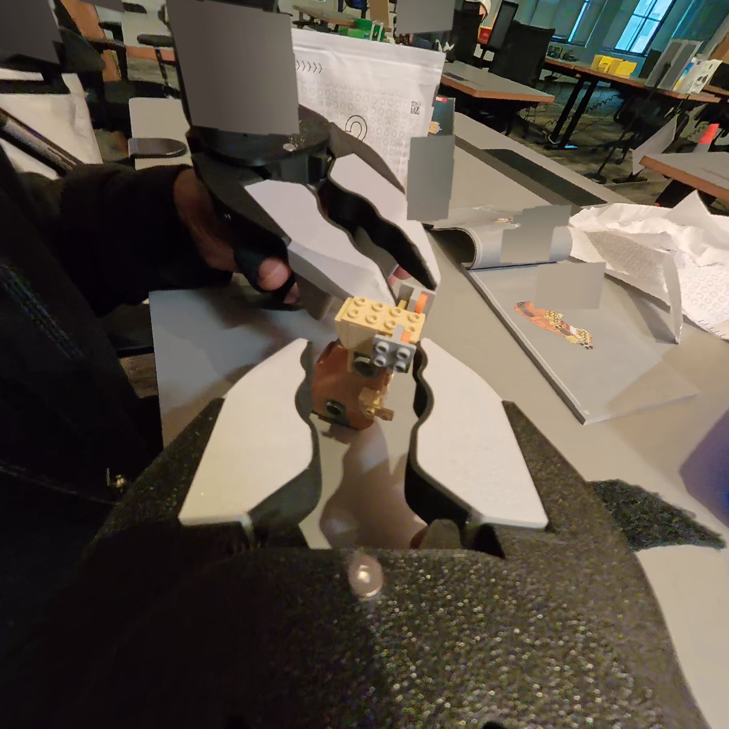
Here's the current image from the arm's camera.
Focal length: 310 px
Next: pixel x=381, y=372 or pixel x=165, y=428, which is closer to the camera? pixel x=381, y=372
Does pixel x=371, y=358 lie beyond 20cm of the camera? no
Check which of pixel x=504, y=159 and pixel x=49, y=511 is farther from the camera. pixel x=504, y=159
